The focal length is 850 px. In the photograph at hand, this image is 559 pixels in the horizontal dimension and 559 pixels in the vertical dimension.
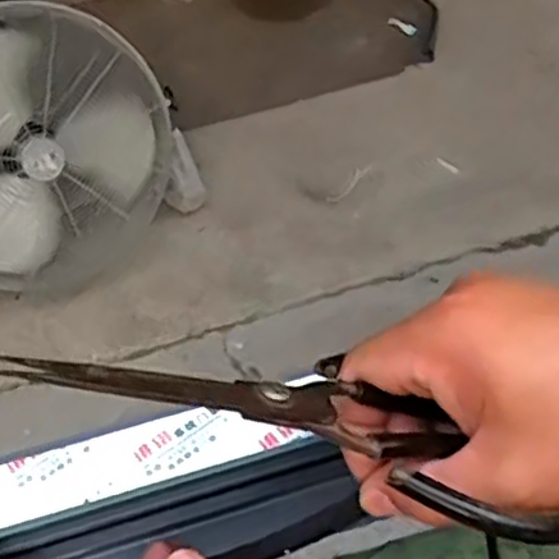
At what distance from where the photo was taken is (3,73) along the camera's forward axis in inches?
63.20

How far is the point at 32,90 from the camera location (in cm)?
164.9

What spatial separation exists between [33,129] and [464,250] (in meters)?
0.983

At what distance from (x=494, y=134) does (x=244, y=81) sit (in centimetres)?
74.5

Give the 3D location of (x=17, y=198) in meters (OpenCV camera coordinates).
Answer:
(-0.528, -0.162, 1.692)

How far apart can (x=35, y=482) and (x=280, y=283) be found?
131.4cm

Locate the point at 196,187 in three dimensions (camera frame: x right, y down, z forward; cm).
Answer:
(-19.0, -21.0, 192.7)

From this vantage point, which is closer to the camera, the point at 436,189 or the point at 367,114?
the point at 436,189

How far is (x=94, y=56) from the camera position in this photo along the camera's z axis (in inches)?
65.05

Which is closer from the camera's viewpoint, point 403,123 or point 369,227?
point 369,227

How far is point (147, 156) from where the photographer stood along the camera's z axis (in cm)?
181.5

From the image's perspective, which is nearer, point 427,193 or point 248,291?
point 248,291

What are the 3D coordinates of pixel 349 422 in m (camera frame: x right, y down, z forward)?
(0.029, 0.060, 0.355)

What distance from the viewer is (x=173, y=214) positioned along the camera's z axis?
6.487 feet

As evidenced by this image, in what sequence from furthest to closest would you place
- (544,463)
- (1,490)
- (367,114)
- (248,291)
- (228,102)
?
(228,102), (367,114), (248,291), (1,490), (544,463)

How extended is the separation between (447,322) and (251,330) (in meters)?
1.379

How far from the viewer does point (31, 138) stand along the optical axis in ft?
5.240

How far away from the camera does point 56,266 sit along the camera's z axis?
69.79 inches

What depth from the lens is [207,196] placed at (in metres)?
1.972

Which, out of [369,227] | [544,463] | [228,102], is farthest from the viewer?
[228,102]

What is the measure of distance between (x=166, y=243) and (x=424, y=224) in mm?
594

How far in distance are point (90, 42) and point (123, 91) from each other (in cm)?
12.5

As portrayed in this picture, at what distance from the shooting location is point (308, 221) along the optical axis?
1910mm
